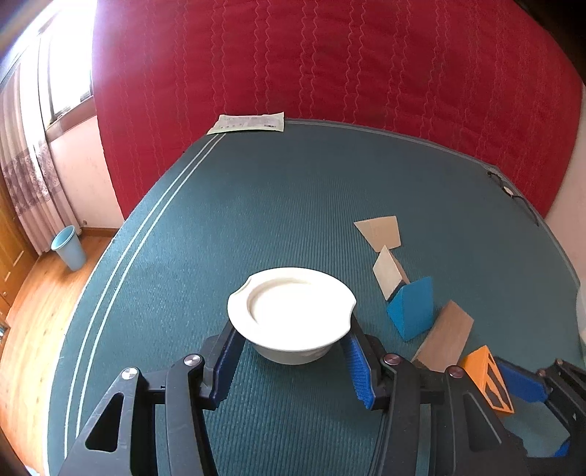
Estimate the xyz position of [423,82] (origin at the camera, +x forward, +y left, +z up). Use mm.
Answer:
(342, -303, 407)

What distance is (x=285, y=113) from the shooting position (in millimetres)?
439

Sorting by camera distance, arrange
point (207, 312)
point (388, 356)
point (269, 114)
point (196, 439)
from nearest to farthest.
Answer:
point (196, 439) < point (388, 356) < point (207, 312) < point (269, 114)

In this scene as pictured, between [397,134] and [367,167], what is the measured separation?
25.4cm

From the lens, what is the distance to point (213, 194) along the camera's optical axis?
0.228 m

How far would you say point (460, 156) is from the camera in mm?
405

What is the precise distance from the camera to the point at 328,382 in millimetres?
113

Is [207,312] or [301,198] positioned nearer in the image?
[207,312]

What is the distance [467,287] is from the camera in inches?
6.26

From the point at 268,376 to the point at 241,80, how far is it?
0.544 meters

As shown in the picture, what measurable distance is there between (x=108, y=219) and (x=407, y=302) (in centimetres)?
172.3

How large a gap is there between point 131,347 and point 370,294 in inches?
6.84

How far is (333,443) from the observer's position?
0.089 m

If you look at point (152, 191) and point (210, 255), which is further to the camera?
point (152, 191)

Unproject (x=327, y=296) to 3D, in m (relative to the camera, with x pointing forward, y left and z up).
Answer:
(0.117, -0.018, -0.021)

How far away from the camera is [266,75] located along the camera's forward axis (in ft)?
1.228

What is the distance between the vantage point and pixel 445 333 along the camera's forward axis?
0.387ft

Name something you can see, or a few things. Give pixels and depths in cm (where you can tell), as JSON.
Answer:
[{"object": "white bowl", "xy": [291, 311], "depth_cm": 11.1}, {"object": "red quilted wall", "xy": [330, 66], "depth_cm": 35.3}, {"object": "printed sheet", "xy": [249, 123], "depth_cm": 38.5}, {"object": "blue bin", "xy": [69, 247]}, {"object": "teal mat", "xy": [256, 205], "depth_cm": 21.7}]
